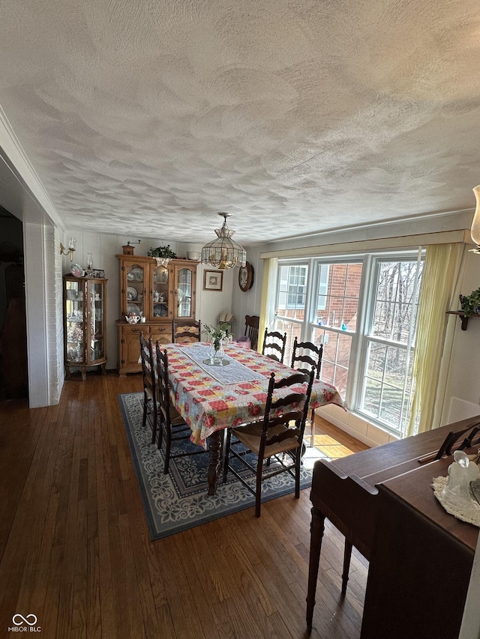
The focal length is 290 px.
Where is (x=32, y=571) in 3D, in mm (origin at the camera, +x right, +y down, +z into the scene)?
(-1123, 1365, 1587)

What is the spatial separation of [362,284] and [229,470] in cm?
233

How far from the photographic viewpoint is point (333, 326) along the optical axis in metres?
3.70

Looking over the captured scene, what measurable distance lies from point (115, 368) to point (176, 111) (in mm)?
4582

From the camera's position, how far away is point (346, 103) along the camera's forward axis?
41.8 inches

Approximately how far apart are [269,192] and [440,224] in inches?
60.0

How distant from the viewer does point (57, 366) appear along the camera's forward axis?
142 inches

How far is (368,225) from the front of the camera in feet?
10.1

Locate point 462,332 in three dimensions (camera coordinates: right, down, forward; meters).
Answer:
(1.79, 0.10, 2.36)

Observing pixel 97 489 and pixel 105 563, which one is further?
pixel 97 489

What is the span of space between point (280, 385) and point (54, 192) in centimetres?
241

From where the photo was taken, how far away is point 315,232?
12.2 feet

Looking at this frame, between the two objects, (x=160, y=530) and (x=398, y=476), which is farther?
(x=160, y=530)

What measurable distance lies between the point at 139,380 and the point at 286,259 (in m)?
2.98

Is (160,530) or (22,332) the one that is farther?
(22,332)

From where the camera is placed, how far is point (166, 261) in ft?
15.4

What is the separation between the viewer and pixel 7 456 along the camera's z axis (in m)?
2.54

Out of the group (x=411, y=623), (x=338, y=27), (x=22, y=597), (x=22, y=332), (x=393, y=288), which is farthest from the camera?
(x=22, y=332)

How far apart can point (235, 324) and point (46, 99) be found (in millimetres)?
4795

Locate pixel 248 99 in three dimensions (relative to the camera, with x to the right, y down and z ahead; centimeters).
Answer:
(3, -80, 107)

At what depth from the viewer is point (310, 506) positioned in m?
2.18

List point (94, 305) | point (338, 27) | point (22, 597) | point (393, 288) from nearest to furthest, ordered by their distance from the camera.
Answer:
point (338, 27), point (22, 597), point (393, 288), point (94, 305)

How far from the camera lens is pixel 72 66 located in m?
0.94
